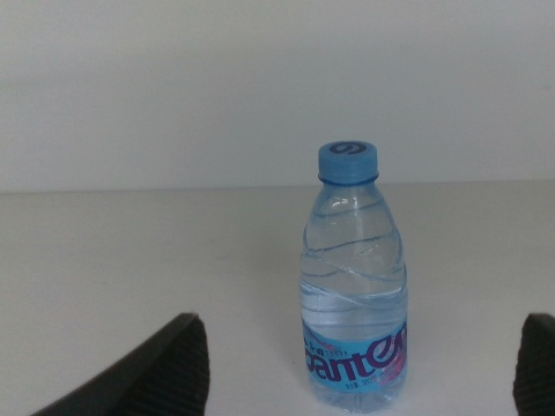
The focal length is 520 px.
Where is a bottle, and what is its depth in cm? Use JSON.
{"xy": [353, 269], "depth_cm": 27.1}
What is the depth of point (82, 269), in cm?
49.1
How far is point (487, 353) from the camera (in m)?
0.362
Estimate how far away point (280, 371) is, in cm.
35.7
